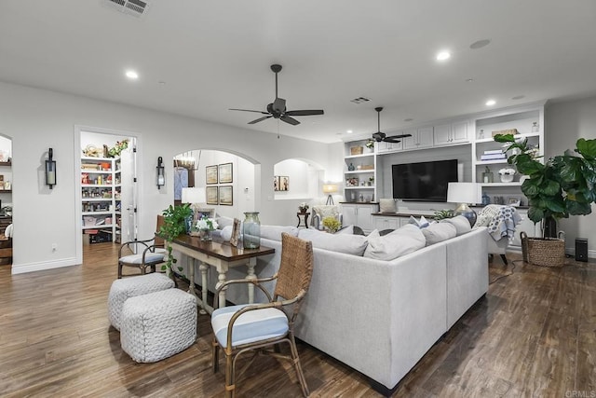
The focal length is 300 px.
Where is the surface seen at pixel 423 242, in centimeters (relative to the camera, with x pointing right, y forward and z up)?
(94, 222, -33)

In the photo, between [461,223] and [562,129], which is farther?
[562,129]

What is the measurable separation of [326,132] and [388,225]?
2.81m

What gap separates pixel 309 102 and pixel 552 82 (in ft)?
11.9

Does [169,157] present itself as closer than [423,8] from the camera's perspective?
No

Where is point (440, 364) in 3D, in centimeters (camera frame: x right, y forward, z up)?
(99, 207, -116)

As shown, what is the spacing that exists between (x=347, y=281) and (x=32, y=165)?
16.8ft

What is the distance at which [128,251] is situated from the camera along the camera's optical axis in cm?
596

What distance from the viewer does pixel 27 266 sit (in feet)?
14.5

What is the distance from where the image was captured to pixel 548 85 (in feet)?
14.6

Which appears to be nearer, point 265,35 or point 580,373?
point 580,373

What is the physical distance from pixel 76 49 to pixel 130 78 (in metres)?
0.82

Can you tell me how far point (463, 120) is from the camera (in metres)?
6.26

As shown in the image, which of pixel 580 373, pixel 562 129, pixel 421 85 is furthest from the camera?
pixel 562 129

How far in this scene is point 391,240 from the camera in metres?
2.00

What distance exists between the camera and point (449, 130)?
255 inches

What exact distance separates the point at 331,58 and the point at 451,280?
2.72m

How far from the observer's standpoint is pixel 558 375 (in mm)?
1939

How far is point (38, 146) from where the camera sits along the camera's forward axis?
4504 millimetres

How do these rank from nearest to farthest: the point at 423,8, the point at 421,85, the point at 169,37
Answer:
the point at 423,8
the point at 169,37
the point at 421,85

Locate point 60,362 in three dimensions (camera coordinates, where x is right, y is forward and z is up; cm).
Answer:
(-169, 211, -116)

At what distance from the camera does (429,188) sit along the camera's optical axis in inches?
271

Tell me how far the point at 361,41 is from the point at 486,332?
302 cm
